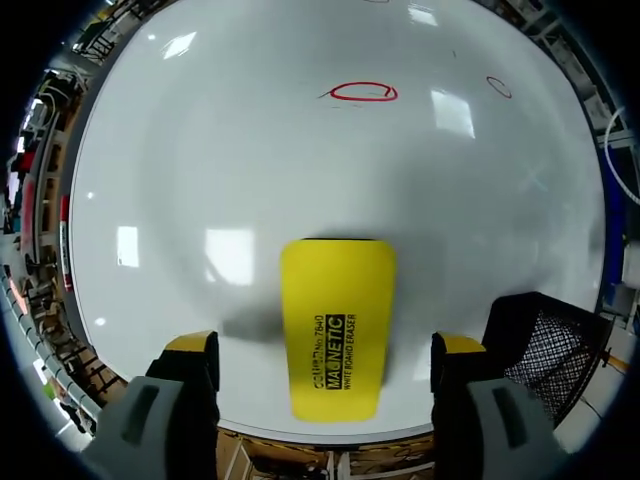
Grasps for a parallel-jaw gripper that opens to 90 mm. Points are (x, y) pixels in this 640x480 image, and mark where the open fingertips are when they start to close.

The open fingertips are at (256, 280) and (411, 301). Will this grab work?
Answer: Yes

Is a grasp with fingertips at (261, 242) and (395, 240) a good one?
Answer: No

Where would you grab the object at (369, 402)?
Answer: [[273, 334], [396, 333]]

